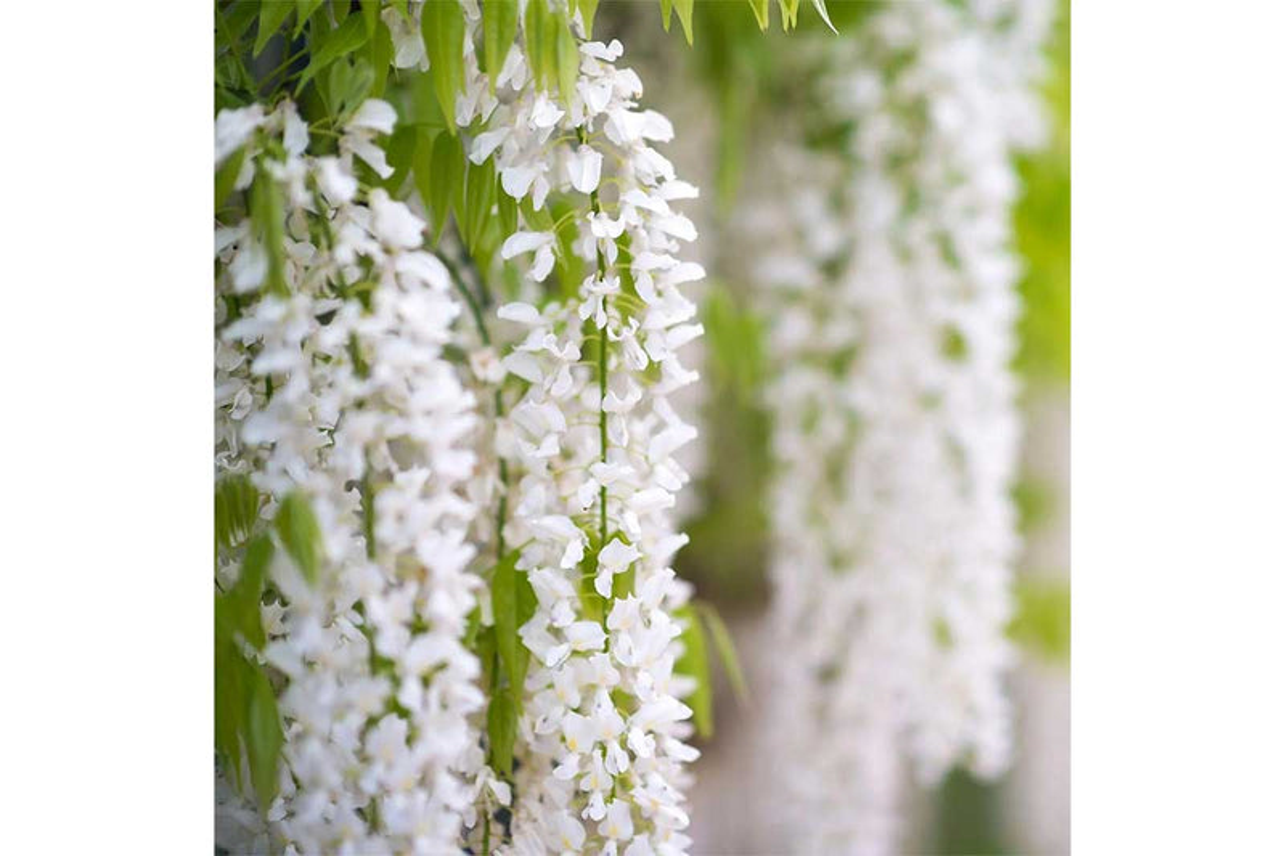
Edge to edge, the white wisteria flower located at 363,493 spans 0.105 metres.
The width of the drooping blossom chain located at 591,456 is 0.088 metres.
